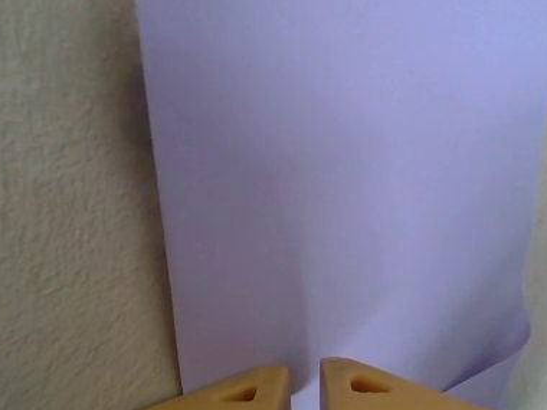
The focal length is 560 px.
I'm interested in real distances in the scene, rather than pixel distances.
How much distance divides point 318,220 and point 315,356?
0.088ft

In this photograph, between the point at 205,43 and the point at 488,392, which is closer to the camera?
the point at 205,43

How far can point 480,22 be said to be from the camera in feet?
0.310

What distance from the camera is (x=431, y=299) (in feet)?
0.387

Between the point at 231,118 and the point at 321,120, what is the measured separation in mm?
16

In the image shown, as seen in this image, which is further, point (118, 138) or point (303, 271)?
point (303, 271)

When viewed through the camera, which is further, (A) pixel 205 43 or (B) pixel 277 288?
(B) pixel 277 288

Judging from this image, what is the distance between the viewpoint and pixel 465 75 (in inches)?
3.84

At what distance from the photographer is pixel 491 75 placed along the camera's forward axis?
103mm

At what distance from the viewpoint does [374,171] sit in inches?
3.56

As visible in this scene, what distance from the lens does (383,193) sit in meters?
0.094

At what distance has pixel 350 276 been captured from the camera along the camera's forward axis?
0.096 metres

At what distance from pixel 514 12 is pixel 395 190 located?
41 millimetres

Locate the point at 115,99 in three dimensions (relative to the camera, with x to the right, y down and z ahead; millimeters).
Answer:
(-17, -11, 60)

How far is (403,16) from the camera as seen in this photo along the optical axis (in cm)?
8.2

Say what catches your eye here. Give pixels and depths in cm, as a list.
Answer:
- sheet (357,154): 8.6 cm

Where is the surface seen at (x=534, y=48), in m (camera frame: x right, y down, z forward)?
(0.053, -0.032, 0.110)

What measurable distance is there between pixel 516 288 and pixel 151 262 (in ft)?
0.362
